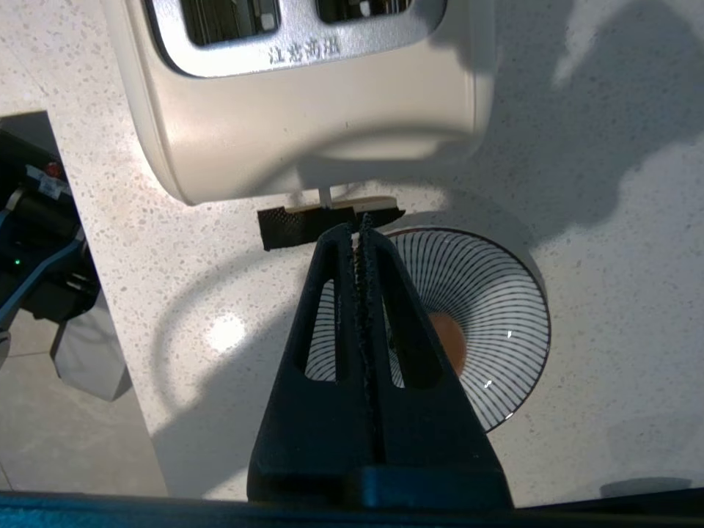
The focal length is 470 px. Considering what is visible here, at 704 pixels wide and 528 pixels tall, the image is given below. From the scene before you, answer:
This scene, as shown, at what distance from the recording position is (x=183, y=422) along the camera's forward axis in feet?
1.28

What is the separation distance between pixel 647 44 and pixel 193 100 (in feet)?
1.03

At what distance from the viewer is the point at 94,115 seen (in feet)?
0.99

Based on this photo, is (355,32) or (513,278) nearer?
(355,32)

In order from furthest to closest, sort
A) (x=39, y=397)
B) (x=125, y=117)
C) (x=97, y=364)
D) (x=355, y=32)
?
(x=39, y=397) > (x=97, y=364) > (x=125, y=117) > (x=355, y=32)

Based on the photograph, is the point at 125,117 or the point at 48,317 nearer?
the point at 125,117

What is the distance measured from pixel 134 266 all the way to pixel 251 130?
0.765 ft

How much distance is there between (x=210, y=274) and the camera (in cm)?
34.3

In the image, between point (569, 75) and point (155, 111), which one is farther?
point (569, 75)

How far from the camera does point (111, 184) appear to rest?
1.041ft

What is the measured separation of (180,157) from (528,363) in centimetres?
28.4

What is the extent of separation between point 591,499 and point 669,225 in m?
0.26

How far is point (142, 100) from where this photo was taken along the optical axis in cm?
14.6

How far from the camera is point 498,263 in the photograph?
0.32 m

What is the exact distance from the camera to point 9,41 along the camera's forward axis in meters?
0.28

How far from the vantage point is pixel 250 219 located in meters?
0.33

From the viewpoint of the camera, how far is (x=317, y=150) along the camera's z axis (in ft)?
0.51

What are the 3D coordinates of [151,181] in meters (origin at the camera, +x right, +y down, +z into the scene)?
(-0.140, -0.057, 0.318)

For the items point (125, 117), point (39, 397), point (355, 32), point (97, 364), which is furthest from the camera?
point (39, 397)

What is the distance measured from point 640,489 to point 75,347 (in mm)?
1023

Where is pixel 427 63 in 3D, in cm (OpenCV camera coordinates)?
(2.2, -6.1, 14.6)

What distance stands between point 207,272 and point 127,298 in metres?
0.07

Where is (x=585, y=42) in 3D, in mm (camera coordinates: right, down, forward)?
(150, -143, 321)
